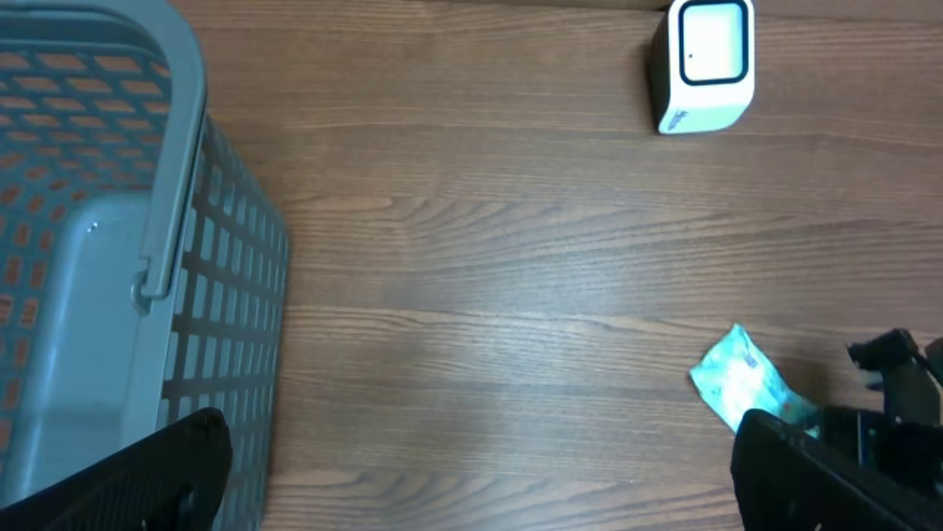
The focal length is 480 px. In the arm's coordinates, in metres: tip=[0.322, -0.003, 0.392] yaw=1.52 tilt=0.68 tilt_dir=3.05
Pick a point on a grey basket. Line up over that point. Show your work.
Grey basket: pixel (145, 241)
Where the gripper would land: (458, 388)
Error right in the image ≈ -0.149 m
Error up in the image ≈ 0.072 m
Image right, in the arm's axes = (cos(yaw), sin(yaw)) = (cos(1.52), sin(1.52)) = (0.051, 0.999)
Image up, in the arm's axes = (-sin(yaw), cos(yaw)) = (-0.999, 0.051)
Move = error right * image right + error up * image up = -0.149 * (0.051, 0.999) + 0.072 * (-0.999, 0.051) = (-0.080, -0.145) m
Target = tip + move = (0.322, -0.003) + (-0.080, -0.145) = (0.242, -0.148) m
Length of the move = sqrt((-0.080)^2 + (-0.145)^2) = 0.166 m
Already lined up (within 0.02 m)? 0.166 >= 0.02, so no
